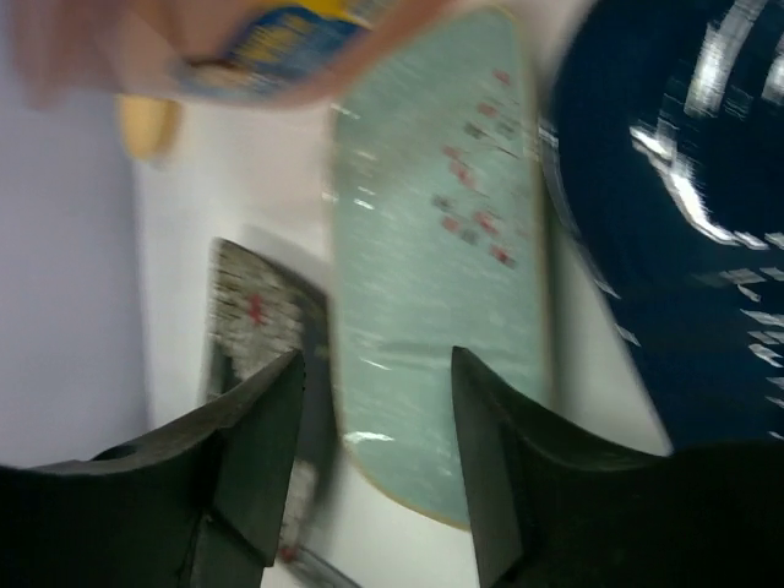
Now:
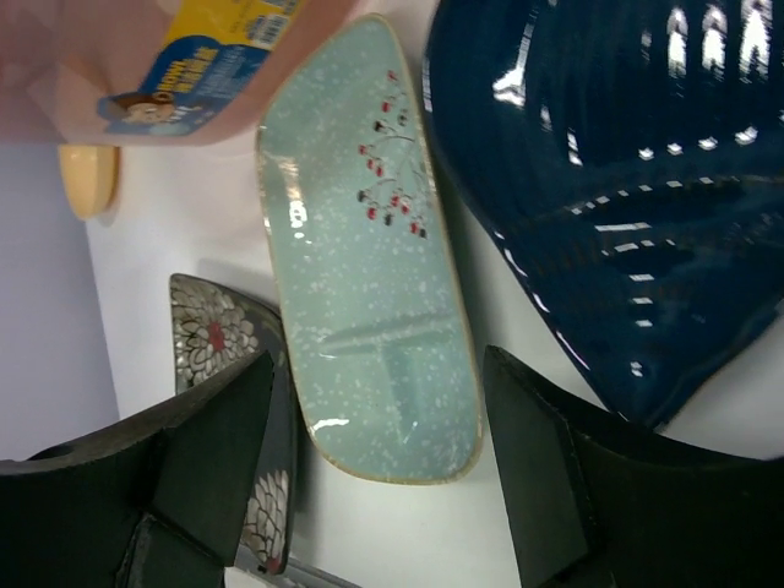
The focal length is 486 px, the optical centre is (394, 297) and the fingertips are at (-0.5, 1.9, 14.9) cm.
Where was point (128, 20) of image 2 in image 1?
out of view
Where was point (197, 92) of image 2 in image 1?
[276, 61]
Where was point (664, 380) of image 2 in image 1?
out of view
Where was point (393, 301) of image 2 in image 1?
[460, 326]
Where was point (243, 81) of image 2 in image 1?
[326, 56]
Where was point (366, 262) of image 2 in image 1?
[434, 276]
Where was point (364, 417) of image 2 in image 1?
[407, 437]
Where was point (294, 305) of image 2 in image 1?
[345, 302]
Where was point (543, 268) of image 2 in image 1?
[660, 345]
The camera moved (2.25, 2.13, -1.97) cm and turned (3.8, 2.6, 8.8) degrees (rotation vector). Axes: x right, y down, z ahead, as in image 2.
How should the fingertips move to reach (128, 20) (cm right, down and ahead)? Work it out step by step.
Same point in image 1: out of view, so can't triangulate
Depth by eye ≈ 19.7 cm
Right of the camera ≈ -11.0 cm
Down from the camera ≈ -11.4 cm
From the fingertips = (right, down, depth) - fingertips = (-11.0, -11.4, 19.7) - (-0.5, 1.9, 14.9) = (-10.5, -13.3, 4.8) cm
Would the fingertips close on that exact spot? no
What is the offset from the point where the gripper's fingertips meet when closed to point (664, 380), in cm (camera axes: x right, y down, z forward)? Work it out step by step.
Same point in image 1: out of view, so can't triangulate
Depth by eye ≈ 13.8 cm
Right of the camera = (x - centre x) × depth / focal length = (664 - 394) × 13.8 / 486 = 7.7 cm
Down from the camera = (y - centre y) × depth / focal length = (380 - 297) × 13.8 / 486 = 2.4 cm
From the fingertips = (right, down, depth) - fingertips = (7.7, 2.4, 13.8) - (-0.5, 1.9, 14.9) = (8.2, 0.5, -1.1) cm
Would the fingertips close on that exact spot? no
